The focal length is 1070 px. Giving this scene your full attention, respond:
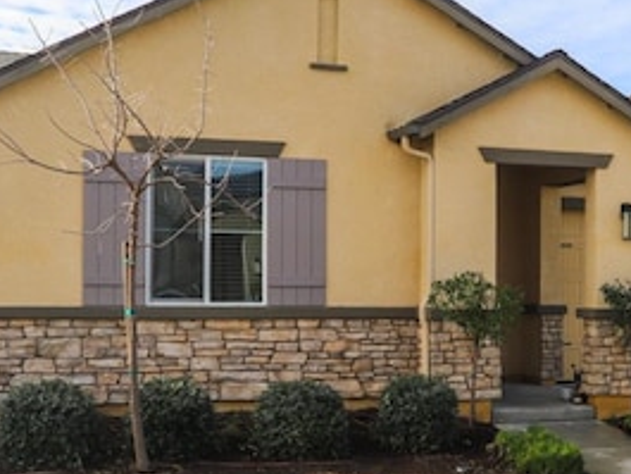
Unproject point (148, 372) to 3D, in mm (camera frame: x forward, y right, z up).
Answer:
(11525, -1708, -1416)

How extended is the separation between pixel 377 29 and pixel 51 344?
16.0 feet

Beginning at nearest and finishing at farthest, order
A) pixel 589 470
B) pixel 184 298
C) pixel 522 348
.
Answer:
pixel 589 470 → pixel 184 298 → pixel 522 348

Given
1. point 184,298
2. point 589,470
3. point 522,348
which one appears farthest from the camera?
point 522,348

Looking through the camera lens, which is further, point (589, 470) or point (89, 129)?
point (89, 129)

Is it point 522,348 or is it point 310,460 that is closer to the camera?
point 310,460

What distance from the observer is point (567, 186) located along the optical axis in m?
13.6

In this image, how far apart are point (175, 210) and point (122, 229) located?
1.86 feet

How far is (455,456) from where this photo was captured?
10414 millimetres

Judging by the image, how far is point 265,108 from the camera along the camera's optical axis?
38.9 ft

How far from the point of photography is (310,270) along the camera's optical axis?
38.7ft

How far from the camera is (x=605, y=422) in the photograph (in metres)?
11.7

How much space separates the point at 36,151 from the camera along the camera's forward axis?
11552 mm

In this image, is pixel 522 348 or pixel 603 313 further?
pixel 522 348

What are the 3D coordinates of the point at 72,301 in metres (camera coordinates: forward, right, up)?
(11.53, -2.47, -0.67)

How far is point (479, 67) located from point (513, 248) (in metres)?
2.73

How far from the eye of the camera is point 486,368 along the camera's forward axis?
1140 cm

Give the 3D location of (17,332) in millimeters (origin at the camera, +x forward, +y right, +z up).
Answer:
(11449, -2985, -973)

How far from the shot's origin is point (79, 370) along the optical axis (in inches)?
452

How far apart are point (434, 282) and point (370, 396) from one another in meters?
1.48

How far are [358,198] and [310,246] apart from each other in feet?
2.48

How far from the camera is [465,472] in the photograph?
9711mm

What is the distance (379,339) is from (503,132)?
2.66m
